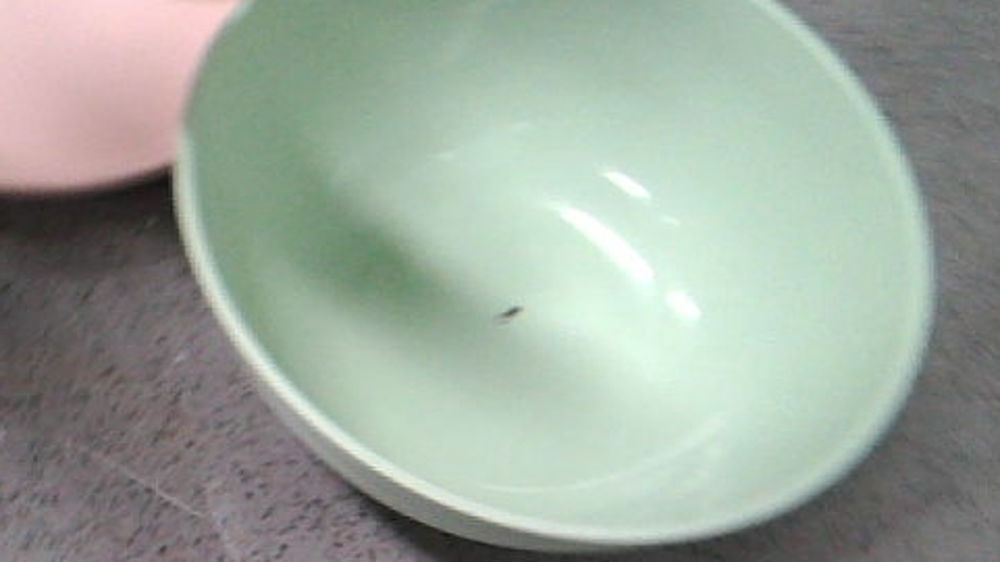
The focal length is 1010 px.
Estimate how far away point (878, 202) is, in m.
0.27
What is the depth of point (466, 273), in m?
0.35
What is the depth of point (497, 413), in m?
0.33
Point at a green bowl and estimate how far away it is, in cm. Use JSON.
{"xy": [554, 230], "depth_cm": 36.2}
